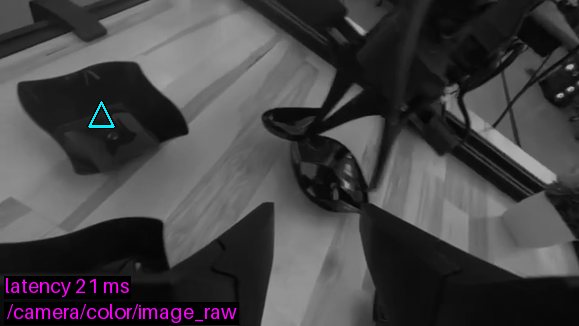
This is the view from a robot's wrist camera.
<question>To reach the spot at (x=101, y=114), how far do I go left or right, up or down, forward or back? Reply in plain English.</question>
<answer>16.9 centimetres to the left, 0.9 centimetres up and 14.8 centimetres forward to get there.</answer>
